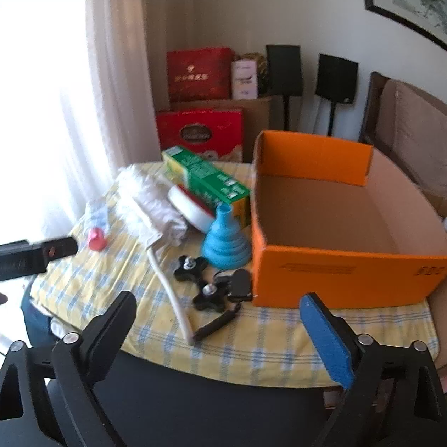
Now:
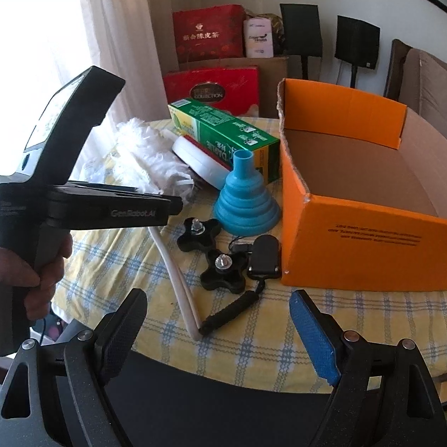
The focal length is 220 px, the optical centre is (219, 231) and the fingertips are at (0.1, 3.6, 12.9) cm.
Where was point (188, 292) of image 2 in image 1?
[183, 312]
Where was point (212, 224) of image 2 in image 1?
[201, 261]
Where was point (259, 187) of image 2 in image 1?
[237, 232]
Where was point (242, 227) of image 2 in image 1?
[224, 263]
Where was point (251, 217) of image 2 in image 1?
[231, 255]
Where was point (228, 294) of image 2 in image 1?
[213, 313]
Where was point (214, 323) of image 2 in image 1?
[203, 333]
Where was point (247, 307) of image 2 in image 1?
[228, 322]
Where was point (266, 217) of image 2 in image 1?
[243, 255]
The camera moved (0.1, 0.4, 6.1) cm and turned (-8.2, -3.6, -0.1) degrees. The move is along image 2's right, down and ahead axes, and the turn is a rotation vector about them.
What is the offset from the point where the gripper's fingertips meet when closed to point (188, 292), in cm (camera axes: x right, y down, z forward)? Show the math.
Same point in image 1: (183, 312)
Lens distortion: too large to triangulate
Depth ~ 16.9 cm
Right of the camera ~ -2.4 cm
Down from the camera ~ 4.9 cm
Offset = (right, down, depth) - fingertips = (-2.4, 4.9, 16.9) - (0.1, 3.6, 12.9) = (-2.5, 1.3, 4.0) cm
Would closing now pinch that exact spot? no
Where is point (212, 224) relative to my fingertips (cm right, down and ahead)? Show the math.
Same point in image 1: (201, 261)
Lens distortion: small
Without the rotation = (201, 261) rotated by (8.2, 3.6, 0.1) degrees = (215, 229)
Shift in y = 229 - 224 = 5 px, too small to triangulate
Depth ~ 20.7 cm
Right of the camera = (x - centre x) * depth / focal length = (212 - 219) * 20.7 / 220 = -0.7 cm
Down from the camera = (y - centre y) * depth / focal length = (224 - 231) * 20.7 / 220 = -0.7 cm
Offset = (right, down, depth) - fingertips = (-0.7, -0.7, 20.7) - (0.1, 3.6, 12.9) = (-0.8, -4.3, 7.8) cm
Would closing now pinch that exact spot? no
